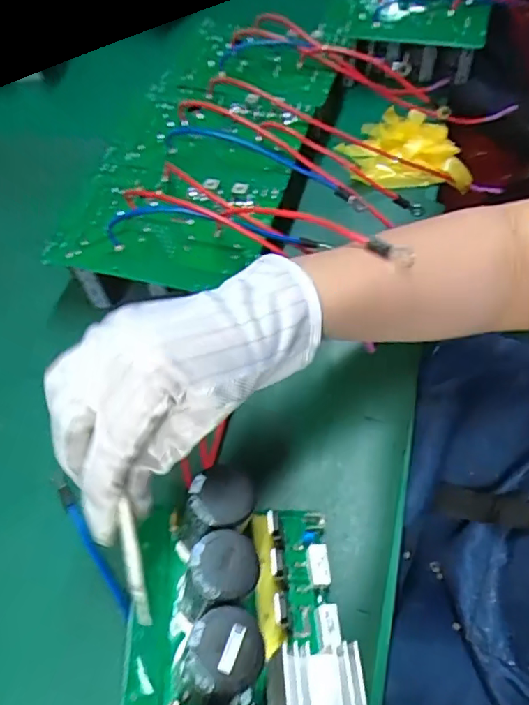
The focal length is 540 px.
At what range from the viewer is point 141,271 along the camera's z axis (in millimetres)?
380

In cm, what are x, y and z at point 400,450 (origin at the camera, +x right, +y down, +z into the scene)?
(9.3, 6.7, 36.5)

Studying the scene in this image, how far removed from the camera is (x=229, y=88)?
1.543 ft

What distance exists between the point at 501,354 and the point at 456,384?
0.220ft

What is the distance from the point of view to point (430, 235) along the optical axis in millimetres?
338

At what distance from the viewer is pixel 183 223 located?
40.6 cm

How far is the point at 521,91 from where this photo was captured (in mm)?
710

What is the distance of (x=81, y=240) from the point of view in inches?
15.61

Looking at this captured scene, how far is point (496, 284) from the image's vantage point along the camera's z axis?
13.56 inches

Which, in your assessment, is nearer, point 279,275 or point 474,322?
point 279,275

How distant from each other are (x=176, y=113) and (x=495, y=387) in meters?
0.365

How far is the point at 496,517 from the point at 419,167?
0.308m

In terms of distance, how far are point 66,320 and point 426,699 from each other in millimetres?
391

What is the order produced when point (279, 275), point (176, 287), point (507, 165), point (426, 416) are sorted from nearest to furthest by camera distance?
point (279, 275) → point (176, 287) → point (426, 416) → point (507, 165)

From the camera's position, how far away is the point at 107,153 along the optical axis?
1.492 ft

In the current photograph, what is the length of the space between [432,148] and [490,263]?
0.194m

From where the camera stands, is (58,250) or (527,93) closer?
(58,250)

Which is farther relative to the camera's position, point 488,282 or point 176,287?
point 176,287

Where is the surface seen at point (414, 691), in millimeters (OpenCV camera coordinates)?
(106, 241, 381)

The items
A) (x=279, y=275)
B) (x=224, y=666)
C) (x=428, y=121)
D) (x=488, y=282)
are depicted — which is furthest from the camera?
(x=428, y=121)

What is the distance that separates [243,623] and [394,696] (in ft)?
0.686

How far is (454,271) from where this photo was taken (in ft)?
1.093

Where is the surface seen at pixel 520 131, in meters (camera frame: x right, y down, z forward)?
(0.406, -0.350, 0.848)
